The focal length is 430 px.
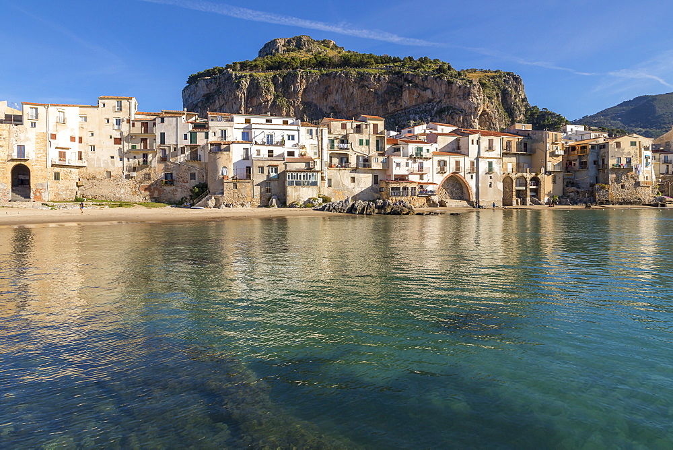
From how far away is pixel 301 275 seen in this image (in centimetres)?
1838

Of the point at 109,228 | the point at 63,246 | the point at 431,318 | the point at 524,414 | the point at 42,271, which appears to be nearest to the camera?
the point at 524,414

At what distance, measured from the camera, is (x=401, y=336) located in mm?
10539

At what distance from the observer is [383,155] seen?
249 feet

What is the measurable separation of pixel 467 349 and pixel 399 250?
1655cm

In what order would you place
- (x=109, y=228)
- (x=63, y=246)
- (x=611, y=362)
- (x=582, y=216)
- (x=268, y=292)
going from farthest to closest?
(x=582, y=216), (x=109, y=228), (x=63, y=246), (x=268, y=292), (x=611, y=362)

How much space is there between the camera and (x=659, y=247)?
88.1 ft

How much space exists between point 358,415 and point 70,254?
22935 millimetres

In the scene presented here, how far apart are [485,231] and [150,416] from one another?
35.9 metres

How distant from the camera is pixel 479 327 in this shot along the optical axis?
36.7ft

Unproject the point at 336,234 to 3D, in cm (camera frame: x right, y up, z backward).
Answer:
(3, -81, -3606)

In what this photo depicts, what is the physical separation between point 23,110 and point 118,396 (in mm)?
70857

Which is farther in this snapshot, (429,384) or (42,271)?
(42,271)

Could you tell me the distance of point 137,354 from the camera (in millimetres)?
9359

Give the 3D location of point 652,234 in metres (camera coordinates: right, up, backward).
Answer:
(25.40, -0.78, -34.88)

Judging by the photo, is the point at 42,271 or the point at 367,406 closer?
the point at 367,406

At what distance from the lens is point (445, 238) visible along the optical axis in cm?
3322

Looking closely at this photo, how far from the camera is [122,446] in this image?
235 inches

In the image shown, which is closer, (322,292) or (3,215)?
(322,292)

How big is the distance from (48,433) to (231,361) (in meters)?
3.39

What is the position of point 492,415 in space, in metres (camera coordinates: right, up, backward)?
(2.46, -3.01, -6.86)

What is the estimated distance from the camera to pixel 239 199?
66.3m

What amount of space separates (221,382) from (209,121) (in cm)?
6860
